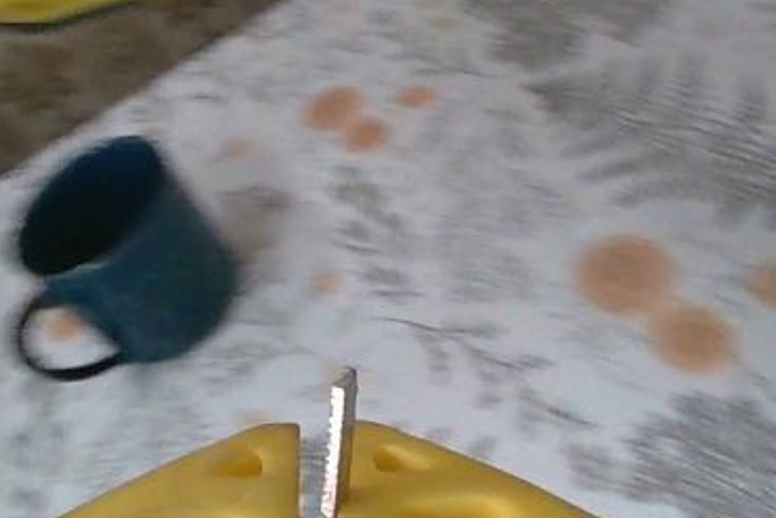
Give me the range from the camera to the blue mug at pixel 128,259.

Close to 36.5 centimeters.

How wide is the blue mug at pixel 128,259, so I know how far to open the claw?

Close to 10.4 centimeters.

